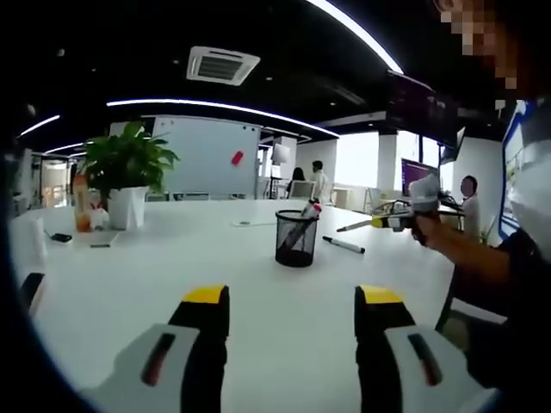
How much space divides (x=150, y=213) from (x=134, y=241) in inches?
13.60

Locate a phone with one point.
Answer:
(60,237)

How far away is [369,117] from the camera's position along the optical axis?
3.87 meters

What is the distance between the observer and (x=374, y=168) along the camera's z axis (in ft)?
14.41

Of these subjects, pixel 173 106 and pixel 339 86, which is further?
pixel 173 106

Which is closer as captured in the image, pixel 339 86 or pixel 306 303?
pixel 306 303

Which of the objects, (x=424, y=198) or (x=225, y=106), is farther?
(x=225, y=106)

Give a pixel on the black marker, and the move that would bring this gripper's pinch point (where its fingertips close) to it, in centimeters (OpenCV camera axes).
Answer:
(343,245), offset (15.5, 4.7, 33.9)

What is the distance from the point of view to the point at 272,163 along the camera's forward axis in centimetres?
379.3

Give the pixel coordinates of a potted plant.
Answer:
[128,177]

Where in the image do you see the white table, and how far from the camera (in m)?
[172, 275], 0.254 m

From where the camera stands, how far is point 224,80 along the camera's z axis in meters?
2.25

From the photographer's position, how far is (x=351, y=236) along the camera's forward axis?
0.57 m

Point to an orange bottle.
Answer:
(82,206)

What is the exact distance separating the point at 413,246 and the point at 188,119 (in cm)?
156.1

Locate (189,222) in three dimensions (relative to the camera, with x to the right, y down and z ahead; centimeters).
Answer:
(-33.9, 4.7, 57.1)

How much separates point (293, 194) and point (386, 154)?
3.00 m

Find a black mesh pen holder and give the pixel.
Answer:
[296,239]

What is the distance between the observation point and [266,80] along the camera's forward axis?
2686 millimetres

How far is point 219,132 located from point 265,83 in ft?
7.58

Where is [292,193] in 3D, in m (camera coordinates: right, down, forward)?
(0.092, -0.270, 3.072)

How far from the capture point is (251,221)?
2.181 ft

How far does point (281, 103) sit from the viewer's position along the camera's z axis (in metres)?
3.77
